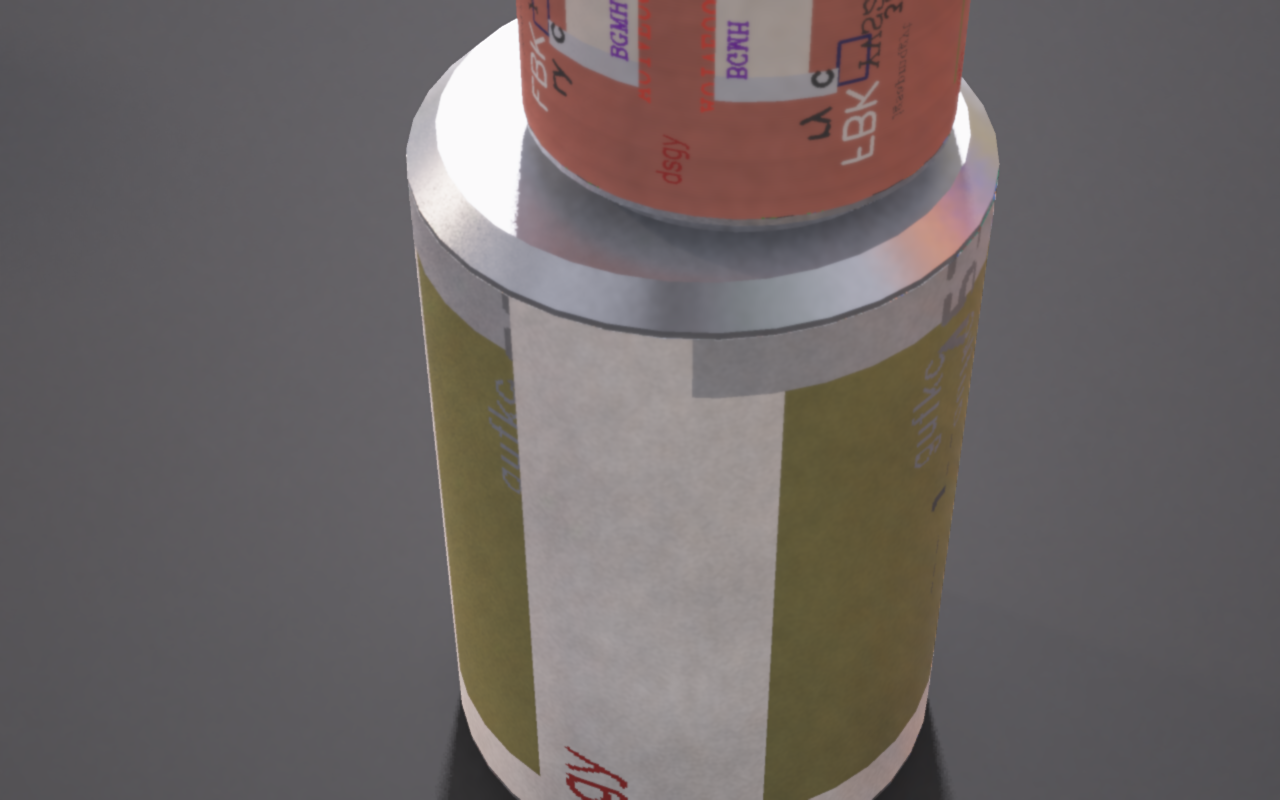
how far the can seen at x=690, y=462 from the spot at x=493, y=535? That's roughly 3.7 cm.
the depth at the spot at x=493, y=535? It's 26.9 cm away.
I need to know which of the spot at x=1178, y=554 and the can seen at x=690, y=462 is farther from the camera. Looks like the spot at x=1178, y=554.
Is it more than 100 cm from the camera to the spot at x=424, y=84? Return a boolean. False
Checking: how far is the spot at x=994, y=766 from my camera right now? The depth is 31.6 cm.
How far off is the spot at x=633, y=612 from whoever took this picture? 26.3 cm.
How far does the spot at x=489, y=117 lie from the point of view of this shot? Roughly 25.4 cm from the viewpoint.
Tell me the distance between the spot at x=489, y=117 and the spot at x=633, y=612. It's about 6.5 cm.
